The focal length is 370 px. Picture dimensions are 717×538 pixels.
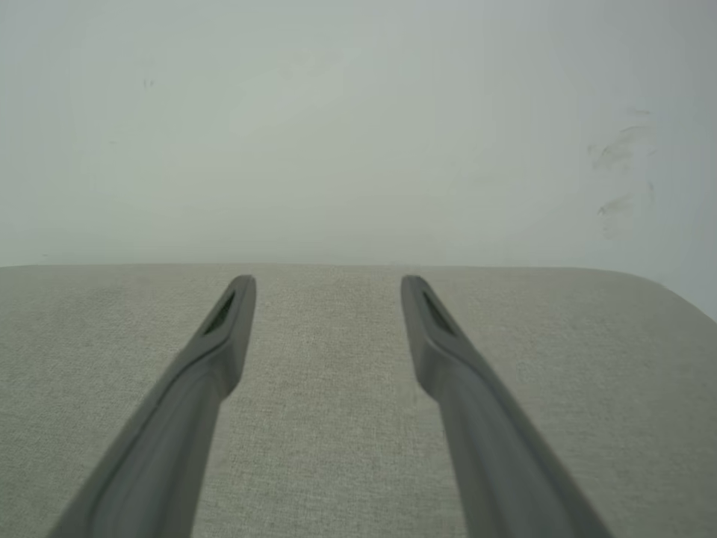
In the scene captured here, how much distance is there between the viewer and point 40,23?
522 mm

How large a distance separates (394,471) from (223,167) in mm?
557

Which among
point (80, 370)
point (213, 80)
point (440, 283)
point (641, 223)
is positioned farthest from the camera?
point (641, 223)

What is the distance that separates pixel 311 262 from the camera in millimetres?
698

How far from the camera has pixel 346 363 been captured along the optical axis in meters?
0.319

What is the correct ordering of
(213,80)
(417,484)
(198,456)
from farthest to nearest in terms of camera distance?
1. (213,80)
2. (417,484)
3. (198,456)

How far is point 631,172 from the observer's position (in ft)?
1.953

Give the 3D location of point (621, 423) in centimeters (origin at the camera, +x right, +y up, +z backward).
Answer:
(18.9, -11.1, -27.5)

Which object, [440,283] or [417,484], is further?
[440,283]

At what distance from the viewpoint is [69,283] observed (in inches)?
18.49

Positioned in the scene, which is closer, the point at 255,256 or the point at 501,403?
the point at 501,403

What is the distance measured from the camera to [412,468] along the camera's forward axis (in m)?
0.240

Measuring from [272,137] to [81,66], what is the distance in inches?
13.57

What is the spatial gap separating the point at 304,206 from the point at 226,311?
0.572 meters

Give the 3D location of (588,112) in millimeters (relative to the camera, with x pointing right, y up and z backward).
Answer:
(338, 232, -559)

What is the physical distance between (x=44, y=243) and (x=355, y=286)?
0.738 m

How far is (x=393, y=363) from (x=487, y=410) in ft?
0.842

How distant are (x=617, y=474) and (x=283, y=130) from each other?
1.893 ft

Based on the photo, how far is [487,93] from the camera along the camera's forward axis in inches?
21.73

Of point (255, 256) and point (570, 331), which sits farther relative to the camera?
point (255, 256)

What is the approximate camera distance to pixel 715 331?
1.261 feet

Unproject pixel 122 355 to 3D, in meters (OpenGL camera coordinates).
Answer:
(-0.227, -0.083, -0.329)

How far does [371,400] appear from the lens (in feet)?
0.931
